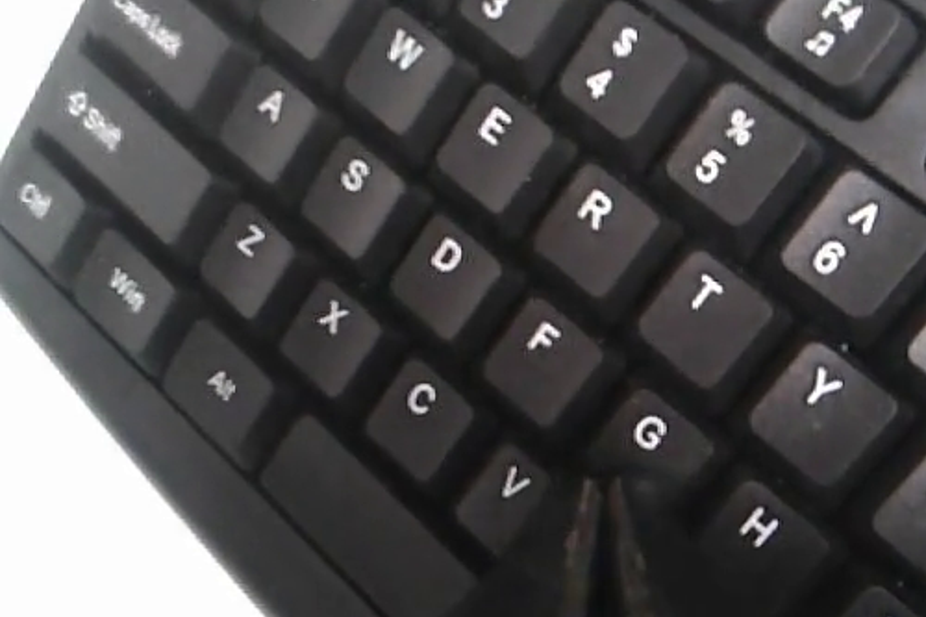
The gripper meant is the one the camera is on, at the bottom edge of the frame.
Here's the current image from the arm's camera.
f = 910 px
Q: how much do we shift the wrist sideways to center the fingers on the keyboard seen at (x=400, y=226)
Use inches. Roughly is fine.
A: left 1
